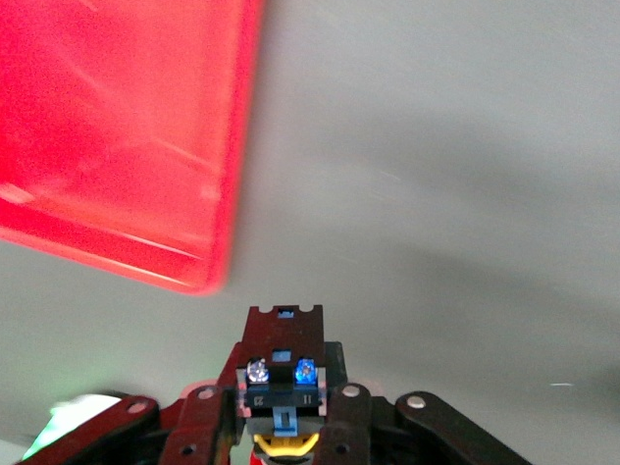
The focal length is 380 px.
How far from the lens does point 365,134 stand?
276 millimetres

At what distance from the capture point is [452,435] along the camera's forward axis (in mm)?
94

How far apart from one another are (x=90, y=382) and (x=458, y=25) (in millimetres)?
569

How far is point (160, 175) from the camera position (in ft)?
1.056

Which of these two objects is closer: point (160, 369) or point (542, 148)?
point (542, 148)

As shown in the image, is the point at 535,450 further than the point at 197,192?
Yes

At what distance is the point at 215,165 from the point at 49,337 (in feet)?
1.139

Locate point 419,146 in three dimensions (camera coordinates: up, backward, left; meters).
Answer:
(0.062, -0.273, -0.079)

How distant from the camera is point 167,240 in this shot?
0.355 m

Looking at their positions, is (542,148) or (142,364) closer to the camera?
(542,148)

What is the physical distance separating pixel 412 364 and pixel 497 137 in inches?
9.23

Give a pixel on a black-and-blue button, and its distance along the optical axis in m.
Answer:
(281, 375), 0.115 m

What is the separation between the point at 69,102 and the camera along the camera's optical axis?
0.999ft

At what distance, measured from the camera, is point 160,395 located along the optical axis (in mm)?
488

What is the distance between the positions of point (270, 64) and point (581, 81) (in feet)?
0.657

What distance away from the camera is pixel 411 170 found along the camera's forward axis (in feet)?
0.929

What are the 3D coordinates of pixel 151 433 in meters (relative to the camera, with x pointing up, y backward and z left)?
(-0.057, -0.106, 0.045)

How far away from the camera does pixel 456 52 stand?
0.787 feet
